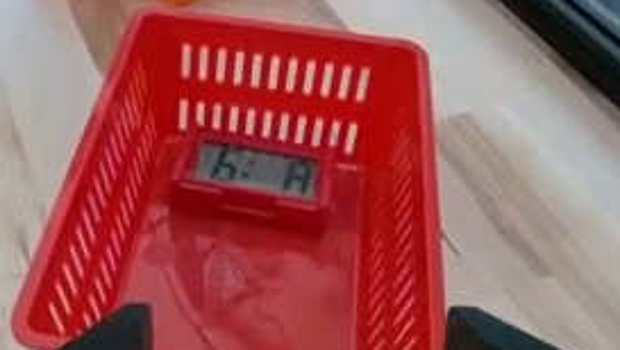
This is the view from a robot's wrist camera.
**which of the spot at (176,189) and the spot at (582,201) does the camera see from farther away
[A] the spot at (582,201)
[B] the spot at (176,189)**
[A]

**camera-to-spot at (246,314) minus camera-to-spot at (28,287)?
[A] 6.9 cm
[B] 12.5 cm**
[A]

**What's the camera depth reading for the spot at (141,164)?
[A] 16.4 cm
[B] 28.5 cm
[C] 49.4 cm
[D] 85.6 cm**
[B]

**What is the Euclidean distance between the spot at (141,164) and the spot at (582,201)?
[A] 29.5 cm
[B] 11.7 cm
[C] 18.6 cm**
[C]

